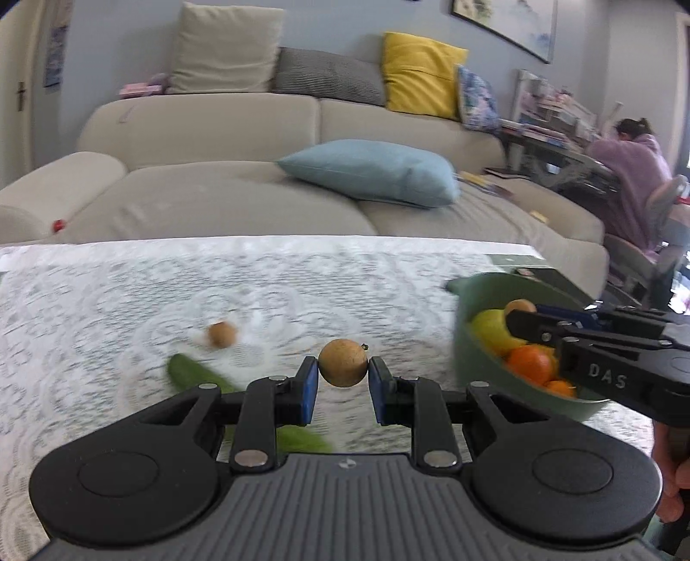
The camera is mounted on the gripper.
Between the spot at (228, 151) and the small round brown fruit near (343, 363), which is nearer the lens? small round brown fruit near (343, 363)
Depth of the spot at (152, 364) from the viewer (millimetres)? 256
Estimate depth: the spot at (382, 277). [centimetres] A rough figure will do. 46
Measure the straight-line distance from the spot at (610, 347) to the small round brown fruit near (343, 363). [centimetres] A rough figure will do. 13
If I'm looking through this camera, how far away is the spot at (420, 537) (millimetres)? 39
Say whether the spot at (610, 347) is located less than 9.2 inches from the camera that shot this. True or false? True
